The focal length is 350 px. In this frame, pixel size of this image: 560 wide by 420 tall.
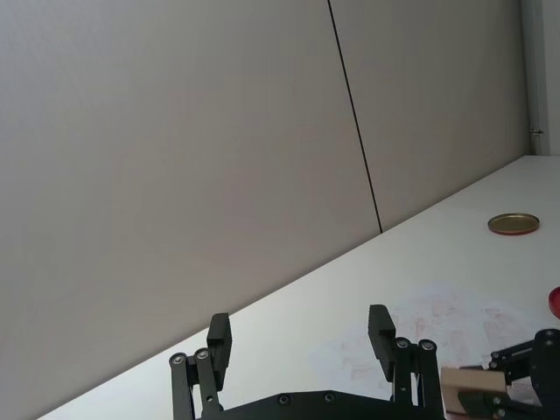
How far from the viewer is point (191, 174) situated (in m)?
0.435

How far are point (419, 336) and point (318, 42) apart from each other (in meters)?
0.410

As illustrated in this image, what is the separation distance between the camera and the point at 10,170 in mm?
349

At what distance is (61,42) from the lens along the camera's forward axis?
358 millimetres

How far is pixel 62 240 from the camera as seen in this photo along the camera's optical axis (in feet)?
1.236

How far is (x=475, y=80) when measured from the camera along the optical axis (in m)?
0.665

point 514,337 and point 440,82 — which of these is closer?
point 514,337

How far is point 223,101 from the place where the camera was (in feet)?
1.459

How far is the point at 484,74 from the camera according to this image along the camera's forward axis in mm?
675

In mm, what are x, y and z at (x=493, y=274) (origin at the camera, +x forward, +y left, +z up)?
(408, -254, -83)

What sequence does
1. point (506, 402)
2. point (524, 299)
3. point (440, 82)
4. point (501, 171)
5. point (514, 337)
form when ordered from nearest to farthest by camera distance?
point (506, 402) → point (514, 337) → point (524, 299) → point (440, 82) → point (501, 171)

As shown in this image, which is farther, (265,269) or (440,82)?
(440,82)

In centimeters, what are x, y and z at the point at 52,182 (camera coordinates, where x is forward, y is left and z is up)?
(36.7, 24.5, 2.4)

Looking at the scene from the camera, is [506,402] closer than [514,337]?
Yes

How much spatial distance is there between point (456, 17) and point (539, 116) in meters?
0.291

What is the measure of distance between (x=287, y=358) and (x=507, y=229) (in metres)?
0.363

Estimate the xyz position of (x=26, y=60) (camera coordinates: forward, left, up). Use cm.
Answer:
(34.6, 25.8, 14.6)

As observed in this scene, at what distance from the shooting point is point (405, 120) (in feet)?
1.949

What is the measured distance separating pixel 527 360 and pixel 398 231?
344 mm

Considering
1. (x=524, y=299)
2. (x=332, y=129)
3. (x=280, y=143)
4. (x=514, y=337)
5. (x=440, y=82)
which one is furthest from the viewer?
(x=440, y=82)

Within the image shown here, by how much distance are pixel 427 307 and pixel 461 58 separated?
49.9 cm

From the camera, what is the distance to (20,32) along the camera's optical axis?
342mm

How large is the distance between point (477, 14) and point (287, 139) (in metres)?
0.478
